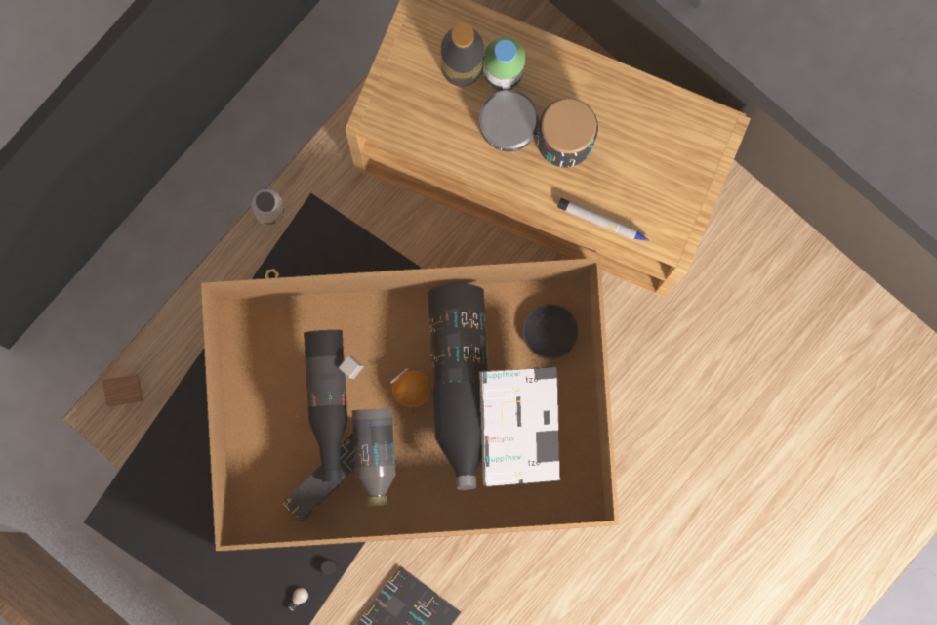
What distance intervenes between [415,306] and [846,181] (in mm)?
765

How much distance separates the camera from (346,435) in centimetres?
404.5

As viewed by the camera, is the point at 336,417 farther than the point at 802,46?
No

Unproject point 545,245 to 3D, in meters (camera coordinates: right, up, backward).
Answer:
(0.121, 0.106, -4.062)

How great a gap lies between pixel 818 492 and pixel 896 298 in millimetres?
332

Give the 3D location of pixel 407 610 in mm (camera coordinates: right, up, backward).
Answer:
(-95, -466, -4012)

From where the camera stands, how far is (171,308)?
13.334 feet

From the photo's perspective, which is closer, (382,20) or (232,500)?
(232,500)

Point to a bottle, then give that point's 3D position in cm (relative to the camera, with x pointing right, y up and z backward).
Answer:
[326, 396], at (-21.6, -12.9, -391.6)

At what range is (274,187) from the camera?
4083 mm

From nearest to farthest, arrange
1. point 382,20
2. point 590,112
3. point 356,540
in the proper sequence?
point 590,112 < point 356,540 < point 382,20

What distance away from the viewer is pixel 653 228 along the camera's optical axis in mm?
3681

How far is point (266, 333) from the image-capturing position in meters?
4.058

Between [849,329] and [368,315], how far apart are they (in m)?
0.762

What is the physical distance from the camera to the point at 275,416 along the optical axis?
404.7 centimetres

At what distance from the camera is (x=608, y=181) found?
368.6 centimetres

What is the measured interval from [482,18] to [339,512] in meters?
0.838

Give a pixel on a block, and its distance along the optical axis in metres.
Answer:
[350,367], 3.909 metres

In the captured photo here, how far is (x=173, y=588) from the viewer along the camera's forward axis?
4707mm
